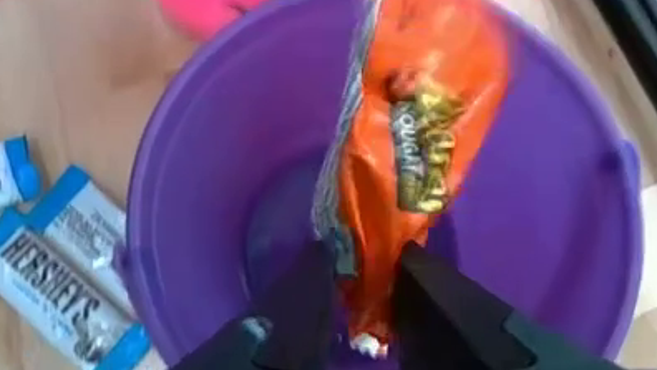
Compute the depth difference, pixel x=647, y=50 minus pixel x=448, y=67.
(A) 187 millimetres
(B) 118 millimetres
A
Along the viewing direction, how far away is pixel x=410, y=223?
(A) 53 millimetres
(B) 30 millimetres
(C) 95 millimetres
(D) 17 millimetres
C
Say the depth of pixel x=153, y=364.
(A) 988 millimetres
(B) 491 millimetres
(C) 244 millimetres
C
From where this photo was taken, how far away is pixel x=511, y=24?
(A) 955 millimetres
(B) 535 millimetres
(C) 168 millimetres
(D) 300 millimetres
C
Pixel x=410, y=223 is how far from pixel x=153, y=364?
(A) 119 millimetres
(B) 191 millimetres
B
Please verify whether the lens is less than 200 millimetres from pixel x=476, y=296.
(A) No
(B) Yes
B
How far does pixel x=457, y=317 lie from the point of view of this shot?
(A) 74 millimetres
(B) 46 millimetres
A
